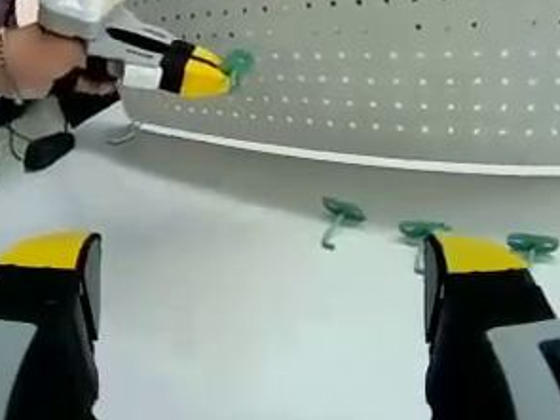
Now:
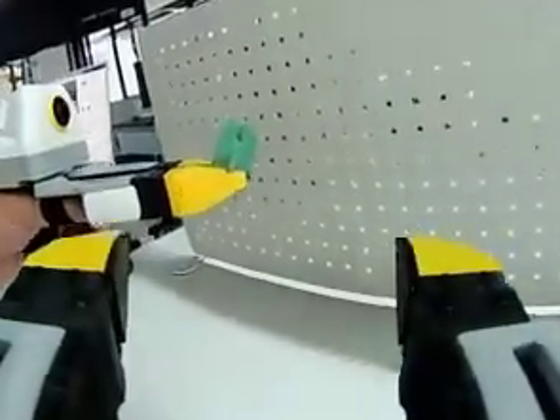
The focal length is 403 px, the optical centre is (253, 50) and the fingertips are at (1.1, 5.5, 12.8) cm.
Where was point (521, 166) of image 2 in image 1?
[458, 41]
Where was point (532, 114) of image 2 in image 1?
out of view
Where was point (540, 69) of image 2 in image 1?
out of view
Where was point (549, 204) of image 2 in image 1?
[484, 79]
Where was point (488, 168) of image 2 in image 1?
[426, 41]
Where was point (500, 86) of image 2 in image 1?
out of view
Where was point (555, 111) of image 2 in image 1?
out of view
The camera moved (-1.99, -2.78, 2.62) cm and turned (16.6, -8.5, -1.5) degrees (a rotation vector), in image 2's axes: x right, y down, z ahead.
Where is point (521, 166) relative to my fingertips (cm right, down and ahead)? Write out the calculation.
In image 1: (458, 41)
Lens distortion: too large to triangulate
Estimated depth ≈ 26.4 cm
Right of the camera ≈ 21.7 cm
Down from the camera ≈ 9.4 cm
Offset = (right, down, depth) − fingertips = (21.7, 9.4, 26.4) − (1.1, 5.5, 12.8) = (20.6, 3.9, 13.6) cm
If I closed now, would that point be between the fingertips? no
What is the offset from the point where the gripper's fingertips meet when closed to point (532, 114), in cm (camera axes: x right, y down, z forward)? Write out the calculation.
In image 1: out of view, so can't triangulate
Estimated depth ≈ 25.5 cm
Right of the camera ≈ 21.6 cm
Down from the camera ≈ 5.0 cm
Offset = (right, down, depth) − fingertips = (21.6, 5.0, 25.5) − (1.1, 5.5, 12.8) = (20.5, -0.5, 12.7) cm
If I closed now, would that point be between the fingertips? no
